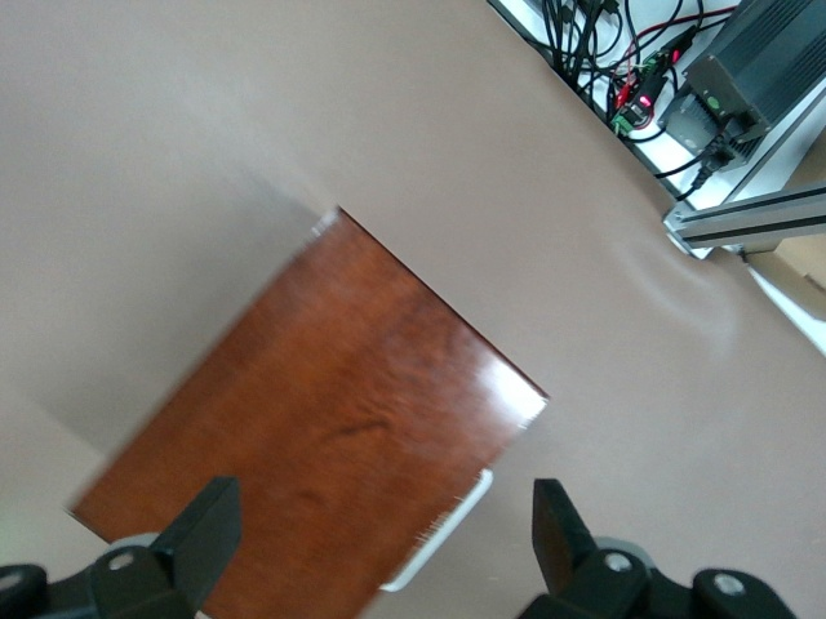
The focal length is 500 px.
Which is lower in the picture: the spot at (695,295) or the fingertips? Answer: The fingertips
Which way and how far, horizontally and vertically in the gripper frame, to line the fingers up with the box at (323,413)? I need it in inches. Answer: Left: 2.8 inches, down: 1.9 inches
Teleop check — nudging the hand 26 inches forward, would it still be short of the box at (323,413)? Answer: No
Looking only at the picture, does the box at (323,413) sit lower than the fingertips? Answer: No
